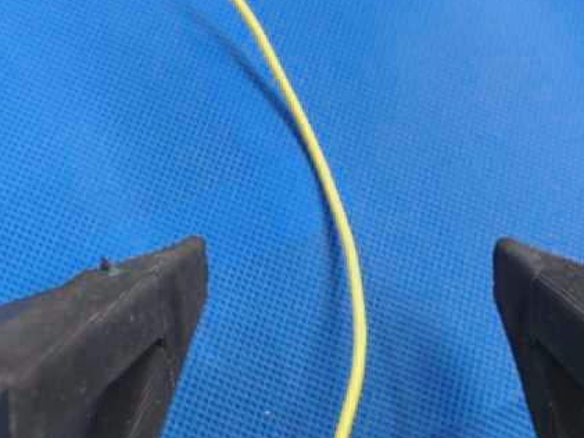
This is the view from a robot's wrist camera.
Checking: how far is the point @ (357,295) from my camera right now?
178 mm.
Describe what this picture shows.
A thin yellow cable or cord curves across a textured blue surface, with dark gripper fingers visible at the lower left and right.
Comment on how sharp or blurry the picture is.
The picture is somewhat soft and low in resolution, though the main shapes are still easy to make out.
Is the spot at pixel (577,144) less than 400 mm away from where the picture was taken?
Yes.
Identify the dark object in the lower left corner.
It appears to be one of the gripper's fingers.
